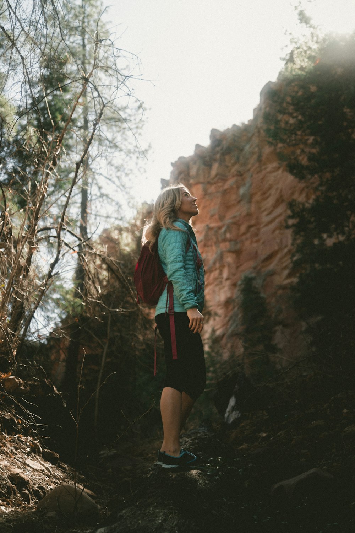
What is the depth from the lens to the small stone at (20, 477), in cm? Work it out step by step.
Edges: (8, 467), (26, 487)
Physical span across the view: about 19.1 cm
Span in the image = sqrt((26 - 8)^2 + (487 - 467)^2) = 27 px
Focal length: about 420 px
Distance from the camera = focal length * physical span / span in the image = 420 * 19.1 / 27 = 297.1 cm
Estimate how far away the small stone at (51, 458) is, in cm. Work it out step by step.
Edges: (41, 452), (59, 461)
Physical span across the view: about 18.2 cm
Span in the image = sqrt((59 - 41)^2 + (461 - 452)^2) = 20 px
Distance from the camera = focal length * physical span / span in the image = 420 * 18.2 / 20 = 382.2 cm
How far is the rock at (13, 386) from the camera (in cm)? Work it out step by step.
Edges: (1, 385), (28, 386)
Physical span across the view: about 26.0 cm
Span in the image = sqrt((28 - 1)^2 + (386 - 385)^2) = 27 px
Distance from the camera = focal length * physical span / span in the image = 420 * 26.0 / 27 = 404.4 cm
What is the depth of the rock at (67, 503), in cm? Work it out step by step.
Edges: (38, 503), (98, 517)
Physical span across the view: about 39.4 cm
Span in the image = sqrt((98 - 38)^2 + (517 - 503)^2) = 62 px
Distance from the camera = focal length * physical span / span in the image = 420 * 39.4 / 62 = 266.9 cm
